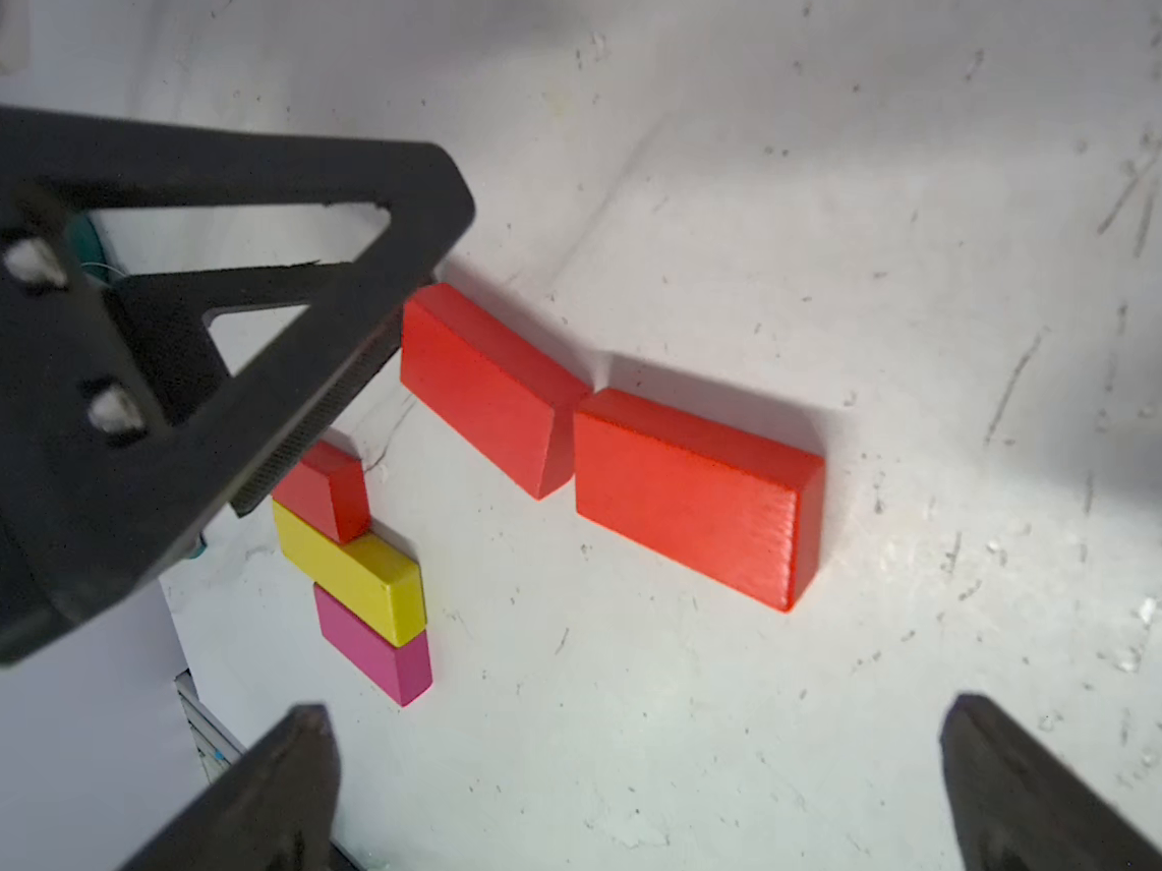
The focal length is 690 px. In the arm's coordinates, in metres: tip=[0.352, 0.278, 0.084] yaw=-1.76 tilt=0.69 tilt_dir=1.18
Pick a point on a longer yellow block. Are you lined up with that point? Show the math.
Longer yellow block: at (363, 571)
Where the gripper would land if lowered straight down: (816, 542)
Offset right in the picture: about -0.175 m
Offset up in the picture: about -0.083 m
Picture right, in the arm's axes = (cos(yaw), sin(yaw)) = (cos(-1.76), sin(-1.76)) = (-0.188, -0.982)
Picture up, in the arm's axes = (-sin(yaw), cos(yaw)) = (0.982, -0.188)
Move = offset right * picture right + offset up * picture up = -0.175 * (-0.188, -0.982) + (-0.083) * (0.982, -0.188) = (-0.049, 0.187) m
Target = tip + move = (0.352, 0.278) + (-0.049, 0.187) = (0.303, 0.465) m
Distance to move = sqrt((-0.049)^2 + 0.187^2) = 0.193 m
Lined up (within 0.02 m)? 0.193 >= 0.02, so no
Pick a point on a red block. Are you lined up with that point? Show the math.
Red block: at (702, 490)
Where the gripper would land if lowered straight down: (816, 542)
Offset right in the picture: about -0.024 m
Offset up in the picture: about 0.005 m
Picture right, in the arm's axes = (cos(yaw), sin(yaw)) = (cos(-1.76), sin(-1.76)) = (-0.188, -0.982)
Picture up, in the arm's axes = (-sin(yaw), cos(yaw)) = (0.982, -0.188)
Move = offset right * picture right + offset up * picture up = -0.024 * (-0.188, -0.982) + 0.005 * (0.982, -0.188) = (0.009, 0.023) m
Target = tip + move = (0.352, 0.278) + (0.009, 0.023) = (0.361, 0.301) m
Distance to move = sqrt(0.009^2 + 0.023^2) = 0.025 m
Lined up (within 0.02 m)? 0.025 >= 0.02, so no
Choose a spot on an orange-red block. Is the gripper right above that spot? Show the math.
Orange-red block: at (323, 490)
Where the gripper would land if lowered straight down: (816, 542)
Offset right in the picture: about -0.197 m
Offset up in the picture: about -0.058 m, ignoring height (the point only appears above the landing spot because of the viewpoint)
Picture right, in the arm's axes = (cos(yaw), sin(yaw)) = (cos(-1.76), sin(-1.76)) = (-0.188, -0.982)
Picture up, in the arm's axes = (-sin(yaw), cos(yaw)) = (0.982, -0.188)
Move = offset right * picture right + offset up * picture up = -0.197 * (-0.188, -0.982) + (-0.058) * (0.982, -0.188) = (-0.020, 0.204) m
Target = tip + move = (0.352, 0.278) + (-0.020, 0.204) = (0.332, 0.482) m
Distance to move = sqrt((-0.020)^2 + 0.204^2) = 0.205 m
Lined up (within 0.02 m)? 0.205 >= 0.02, so no
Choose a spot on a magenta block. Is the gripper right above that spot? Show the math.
Magenta block: at (397, 669)
Where the gripper would land if lowered straight down: (816, 542)
Offset right in the picture: about -0.161 m
Offset up in the picture: about -0.120 m
Picture right, in the arm's axes = (cos(yaw), sin(yaw)) = (cos(-1.76), sin(-1.76)) = (-0.188, -0.982)
Picture up, in the arm's axes = (-sin(yaw), cos(yaw)) = (0.982, -0.188)
Move = offset right * picture right + offset up * picture up = -0.161 * (-0.188, -0.982) + (-0.120) * (0.982, -0.188) = (-0.088, 0.181) m
Target = tip + move = (0.352, 0.278) + (-0.088, 0.181) = (0.264, 0.459) m
Distance to move = sqrt((-0.088)^2 + 0.181^2) = 0.201 m
Lined up (within 0.02 m)? 0.201 >= 0.02, so no
